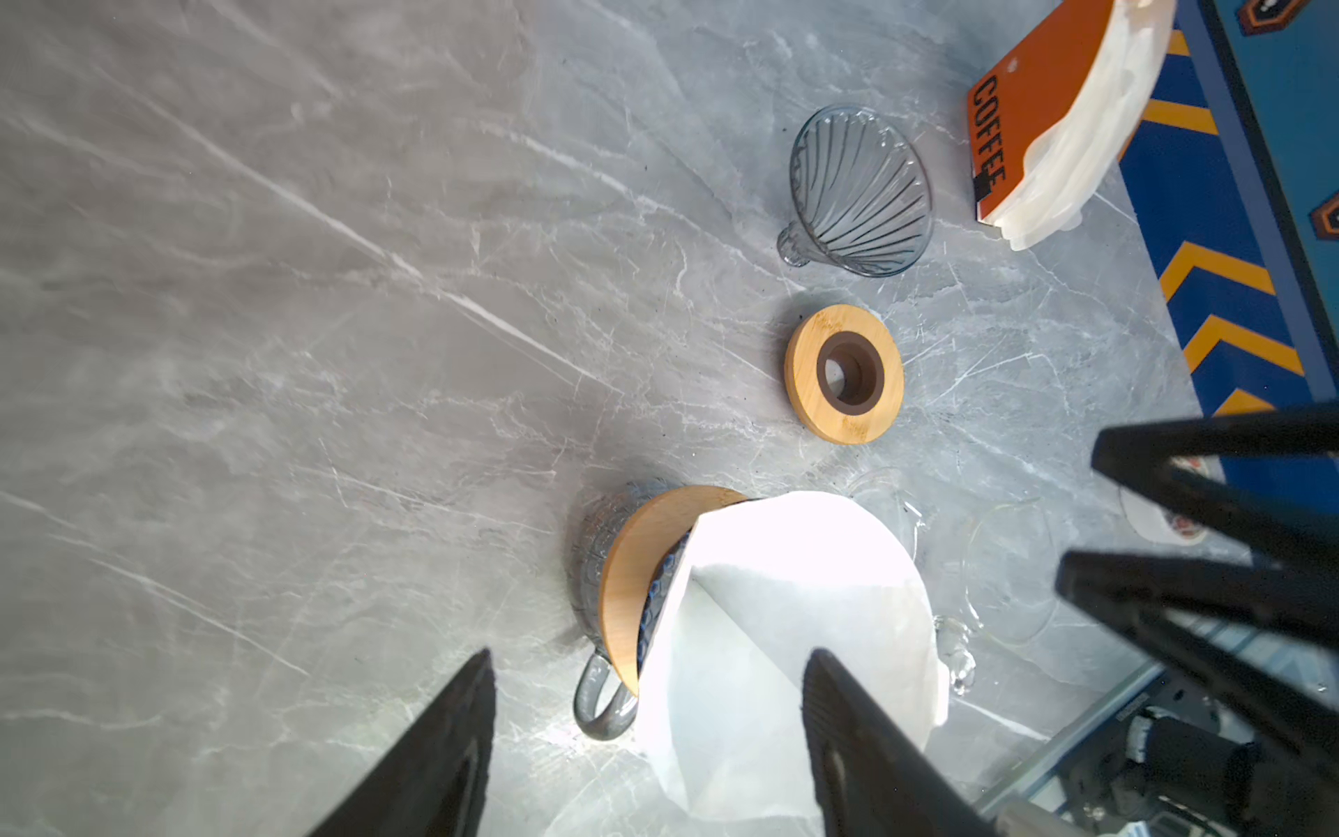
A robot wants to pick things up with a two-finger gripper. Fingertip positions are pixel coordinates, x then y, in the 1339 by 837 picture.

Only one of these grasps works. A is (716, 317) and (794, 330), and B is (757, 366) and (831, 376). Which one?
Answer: B

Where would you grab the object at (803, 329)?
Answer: [[833, 383], [853, 457]]

